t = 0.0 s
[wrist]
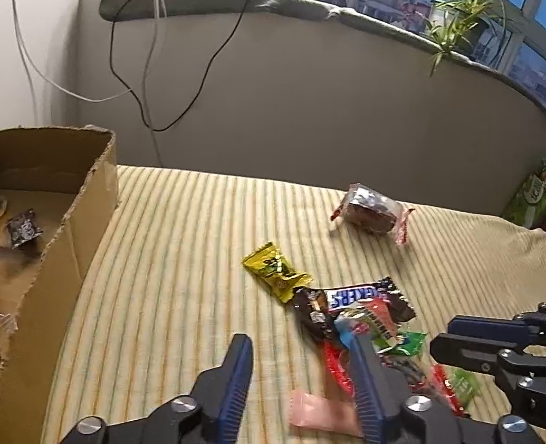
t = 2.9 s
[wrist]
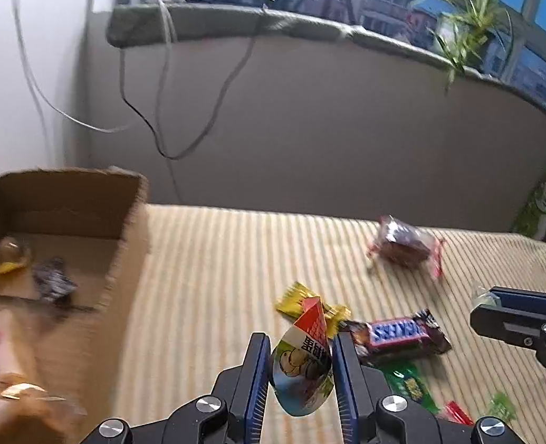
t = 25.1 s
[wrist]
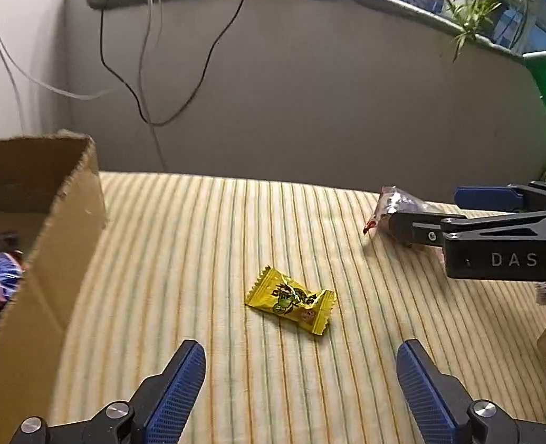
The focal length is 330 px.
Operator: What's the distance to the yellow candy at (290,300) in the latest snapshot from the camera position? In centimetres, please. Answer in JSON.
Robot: {"result_cm": 17.8}
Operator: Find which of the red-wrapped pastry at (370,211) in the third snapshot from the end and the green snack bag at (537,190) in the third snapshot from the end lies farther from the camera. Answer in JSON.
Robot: {"result": "green snack bag"}
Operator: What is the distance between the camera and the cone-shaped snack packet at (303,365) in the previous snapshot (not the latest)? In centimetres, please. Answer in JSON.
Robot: {"result_cm": 10.6}
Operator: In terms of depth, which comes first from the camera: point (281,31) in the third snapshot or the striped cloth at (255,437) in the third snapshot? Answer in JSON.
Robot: {"result": "striped cloth at (255,437) in the third snapshot"}
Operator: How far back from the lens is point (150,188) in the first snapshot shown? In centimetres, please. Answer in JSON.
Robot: {"result_cm": 28.2}
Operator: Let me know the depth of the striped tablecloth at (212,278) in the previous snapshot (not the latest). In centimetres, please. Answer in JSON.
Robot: {"result_cm": 24.3}
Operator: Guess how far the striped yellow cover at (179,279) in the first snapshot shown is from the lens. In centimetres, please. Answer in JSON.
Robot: {"result_cm": 21.3}
